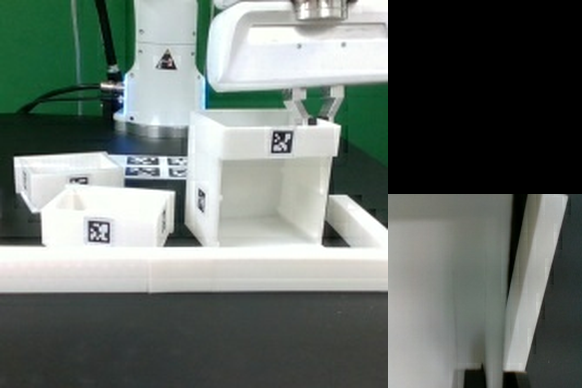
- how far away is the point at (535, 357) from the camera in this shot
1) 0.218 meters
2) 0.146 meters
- 1
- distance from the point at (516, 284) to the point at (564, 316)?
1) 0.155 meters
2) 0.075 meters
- 2
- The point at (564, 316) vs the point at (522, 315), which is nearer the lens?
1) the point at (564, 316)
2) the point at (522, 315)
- 2
